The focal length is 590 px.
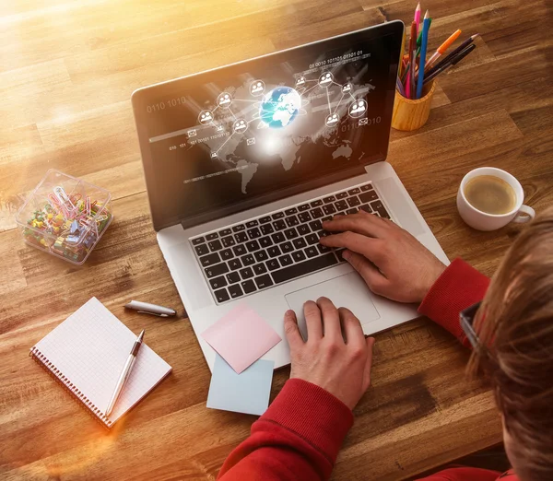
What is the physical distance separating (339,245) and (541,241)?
0.49m

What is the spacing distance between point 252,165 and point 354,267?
0.86 feet

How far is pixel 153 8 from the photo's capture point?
53.7 inches

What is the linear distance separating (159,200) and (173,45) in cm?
47

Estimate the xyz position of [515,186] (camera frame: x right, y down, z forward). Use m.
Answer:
(0.45, -0.10, 1.12)

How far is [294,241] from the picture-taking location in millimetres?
1084

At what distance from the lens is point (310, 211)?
1118 millimetres

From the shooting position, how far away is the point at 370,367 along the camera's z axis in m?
0.99

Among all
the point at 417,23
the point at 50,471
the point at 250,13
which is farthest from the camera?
the point at 250,13

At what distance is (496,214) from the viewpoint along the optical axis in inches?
43.7

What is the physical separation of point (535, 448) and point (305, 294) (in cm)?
48

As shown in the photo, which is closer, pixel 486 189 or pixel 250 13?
pixel 486 189

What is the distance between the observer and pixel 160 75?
129cm

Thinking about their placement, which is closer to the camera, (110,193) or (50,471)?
(50,471)

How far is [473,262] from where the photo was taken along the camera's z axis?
1.10m

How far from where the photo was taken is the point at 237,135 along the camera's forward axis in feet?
3.25

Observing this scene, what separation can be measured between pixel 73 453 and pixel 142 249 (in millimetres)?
367

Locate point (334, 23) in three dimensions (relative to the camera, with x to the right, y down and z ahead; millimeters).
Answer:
(135, -508, 1374)

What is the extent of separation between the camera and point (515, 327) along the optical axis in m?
0.61

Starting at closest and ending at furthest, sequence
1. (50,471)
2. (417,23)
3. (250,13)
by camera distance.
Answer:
(50,471) < (417,23) < (250,13)

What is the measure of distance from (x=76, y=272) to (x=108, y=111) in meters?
0.37

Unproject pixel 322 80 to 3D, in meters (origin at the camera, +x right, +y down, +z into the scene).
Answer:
(0.08, -0.26, 0.97)

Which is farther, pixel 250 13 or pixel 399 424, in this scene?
pixel 250 13
